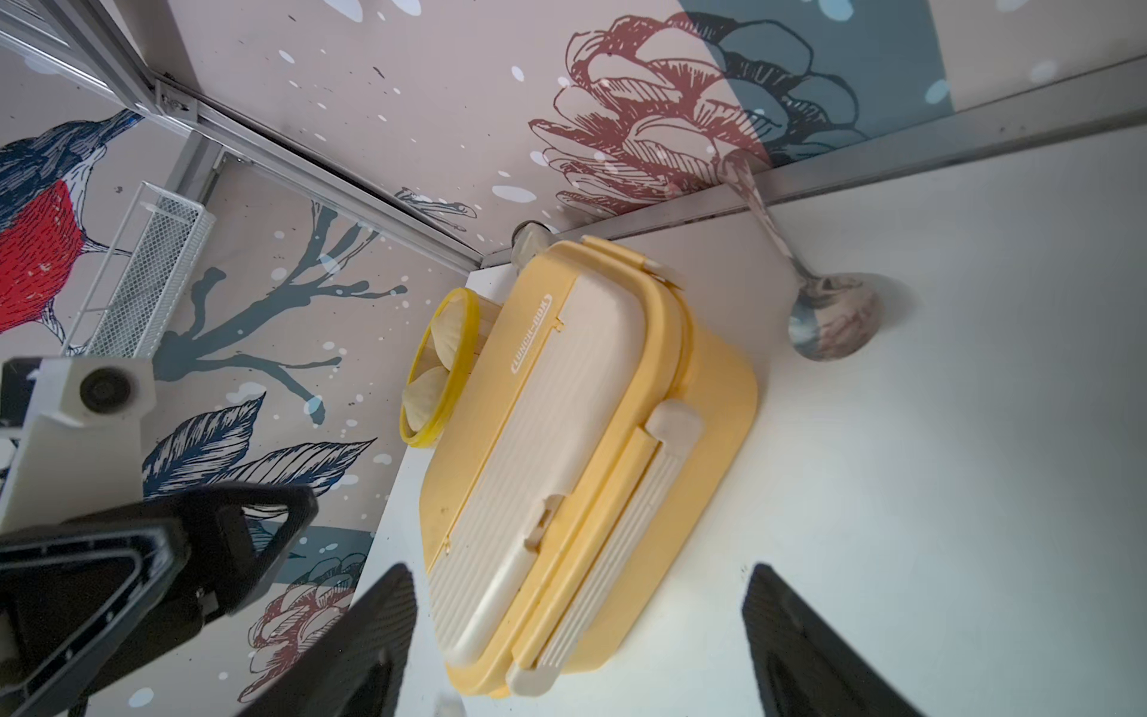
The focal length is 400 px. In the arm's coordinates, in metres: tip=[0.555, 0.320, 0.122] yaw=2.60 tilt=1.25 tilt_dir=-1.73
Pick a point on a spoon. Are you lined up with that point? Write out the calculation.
Spoon: at (838, 309)
Where the gripper would land if lowered straight down: (791, 614)
Error right in the picture: about 0.055 m
Error up in the picture: about 0.100 m
Picture right, in the arm's axes = (cos(yaw), sin(yaw)) = (cos(2.60), sin(2.60)) = (-0.857, 0.516)
Picture up, in the arm's axes = (-sin(yaw), cos(yaw)) = (-0.516, -0.857)
Move = error right * picture right + error up * picture up = 0.055 * (-0.857, 0.516) + 0.100 * (-0.516, -0.857) = (-0.099, -0.057) m
Goal = tip + move = (0.555, 0.320) + (-0.099, -0.057) = (0.456, 0.263) m
Length of the move = sqrt((-0.099)^2 + (-0.057)^2) = 0.114 m
Lined up (within 0.02 m)? 0.114 >= 0.02, so no
